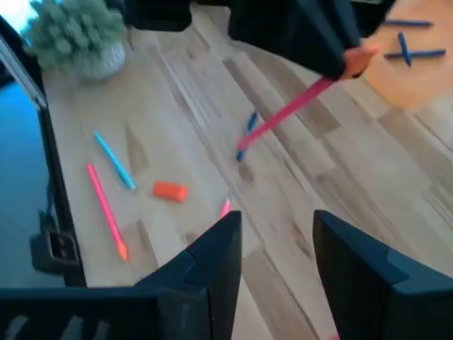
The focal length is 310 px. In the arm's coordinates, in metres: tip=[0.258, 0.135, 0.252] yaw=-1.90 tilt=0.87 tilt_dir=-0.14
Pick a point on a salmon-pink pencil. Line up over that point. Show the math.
Salmon-pink pencil: pixel (121, 248)
Going straight down, the gripper lands at: (313, 299)
Gap right in the image ~ -0.243 m
Gap up in the image ~ 0.064 m
Image right, in the arm's axes = (cos(yaw), sin(yaw)) = (cos(-1.90), sin(-1.90)) = (-0.323, -0.946)
Image up, in the arm's axes = (-sin(yaw), cos(yaw)) = (0.946, -0.323)
Move = gap right * image right + gap up * image up = -0.243 * (-0.323, -0.946) + 0.064 * (0.946, -0.323) = (0.139, 0.209) m
New position = tip + move = (0.258, 0.135) + (0.139, 0.209) = (0.397, 0.344) m
Length of the move = sqrt(0.139**2 + 0.209**2) = 0.251 m
Already lined up (within 0.02 m)? 0.251 >= 0.02, so no
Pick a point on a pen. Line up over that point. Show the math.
Pen: pixel (125, 178)
Going straight down, the gripper lands at: (313, 299)
Gap right in the image ~ -0.259 m
Gap up in the image ~ 0.169 m
Image right, in the arm's axes = (cos(yaw), sin(yaw)) = (cos(-1.90), sin(-1.90)) = (-0.323, -0.946)
Image up, in the arm's axes = (-sin(yaw), cos(yaw)) = (0.946, -0.323)
Move = gap right * image right + gap up * image up = -0.259 * (-0.323, -0.946) + 0.169 * (0.946, -0.323) = (0.244, 0.190) m
New position = tip + move = (0.258, 0.135) + (0.244, 0.190) = (0.502, 0.325) m
Length of the move = sqrt(0.244**2 + 0.190**2) = 0.309 m
Already lined up (within 0.02 m)? 0.309 >= 0.02, so no
